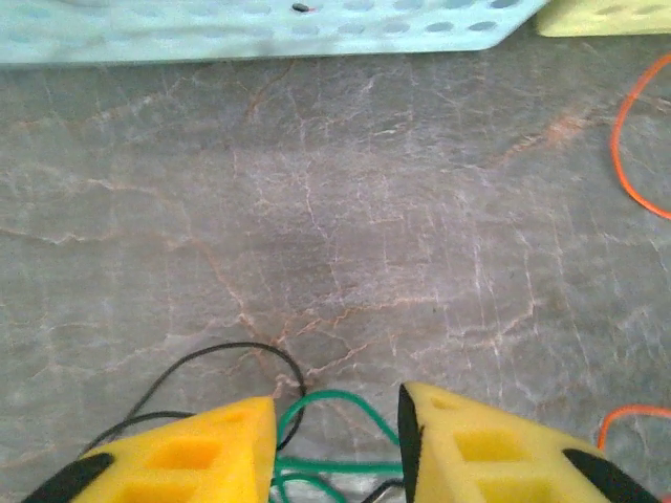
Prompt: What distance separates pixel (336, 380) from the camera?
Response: 16.1 centimeters

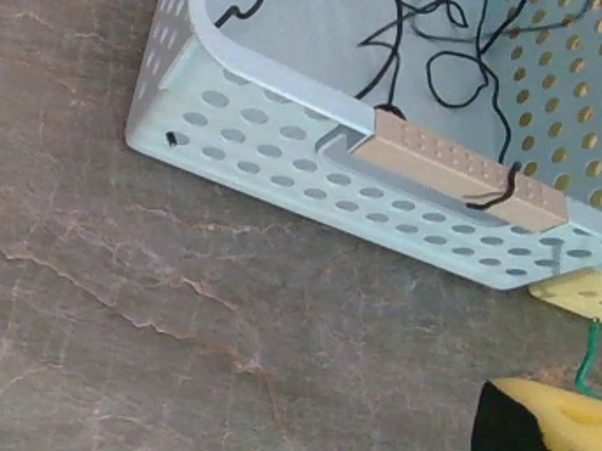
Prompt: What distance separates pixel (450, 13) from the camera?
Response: 39.7 centimeters

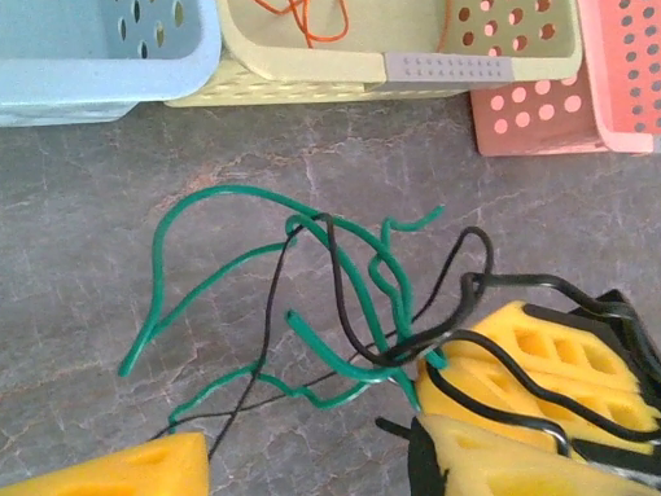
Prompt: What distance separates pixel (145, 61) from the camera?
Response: 13.1 centimeters

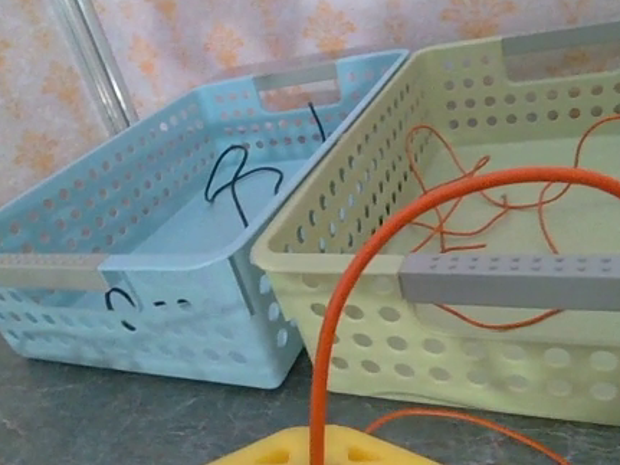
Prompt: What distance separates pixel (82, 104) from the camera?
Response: 73.7 centimeters

